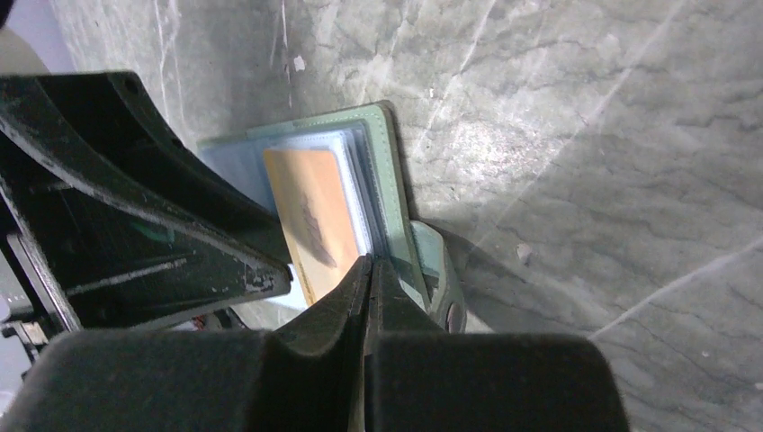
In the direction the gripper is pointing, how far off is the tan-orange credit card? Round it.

~3 centimeters

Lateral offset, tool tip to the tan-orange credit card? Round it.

3 centimeters left

